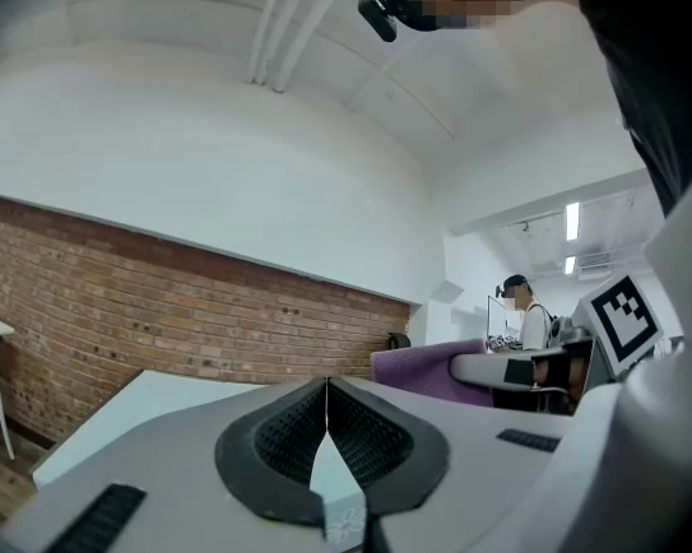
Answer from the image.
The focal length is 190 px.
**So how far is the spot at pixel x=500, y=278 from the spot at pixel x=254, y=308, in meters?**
4.121

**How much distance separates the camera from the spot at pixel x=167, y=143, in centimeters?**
64.3

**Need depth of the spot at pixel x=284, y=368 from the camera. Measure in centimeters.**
99.6

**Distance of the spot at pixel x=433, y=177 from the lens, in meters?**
1.977

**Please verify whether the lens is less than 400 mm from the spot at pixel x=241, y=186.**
no

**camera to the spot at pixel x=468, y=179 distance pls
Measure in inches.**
64.2

